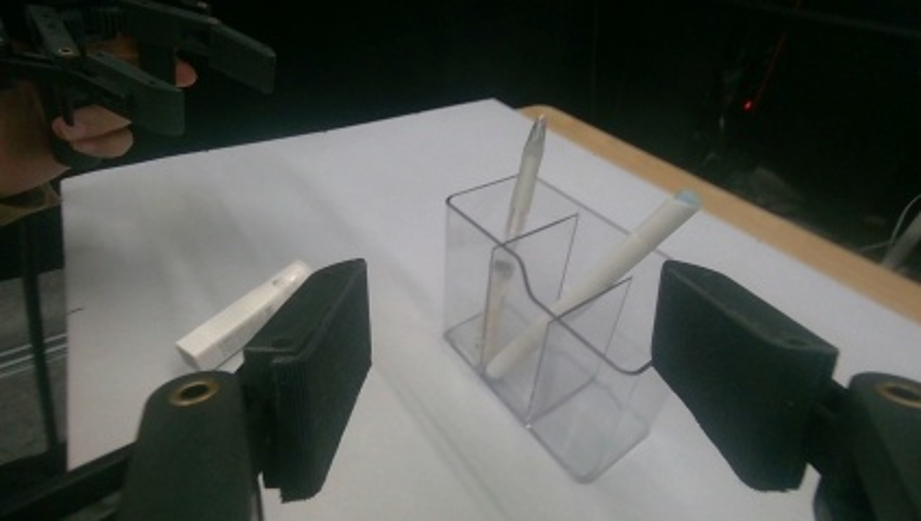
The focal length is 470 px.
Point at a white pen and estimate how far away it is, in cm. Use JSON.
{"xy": [676, 211], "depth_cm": 20.5}
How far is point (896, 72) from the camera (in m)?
1.37
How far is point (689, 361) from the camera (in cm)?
8.4
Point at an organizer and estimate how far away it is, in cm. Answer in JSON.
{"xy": [576, 385], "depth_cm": 20.5}
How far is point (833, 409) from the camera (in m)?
0.06
